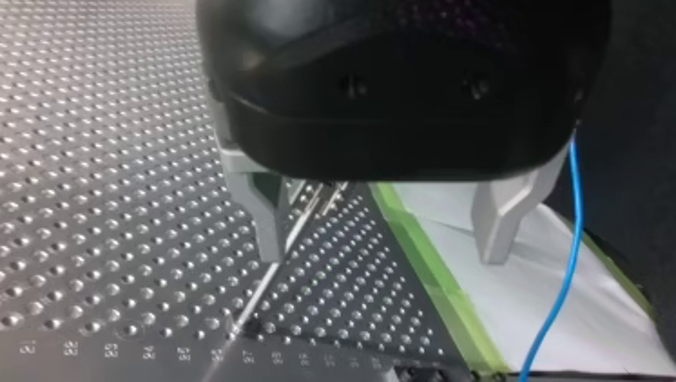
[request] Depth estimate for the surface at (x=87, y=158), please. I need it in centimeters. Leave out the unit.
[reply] 41.6
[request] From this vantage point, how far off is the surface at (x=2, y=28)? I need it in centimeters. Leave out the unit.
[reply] 50.8
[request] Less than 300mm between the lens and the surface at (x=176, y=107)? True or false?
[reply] false
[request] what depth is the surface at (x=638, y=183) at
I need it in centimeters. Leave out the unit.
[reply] 82.6
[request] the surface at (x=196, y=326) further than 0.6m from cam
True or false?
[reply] false
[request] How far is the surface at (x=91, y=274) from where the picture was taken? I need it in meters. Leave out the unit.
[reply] 0.333
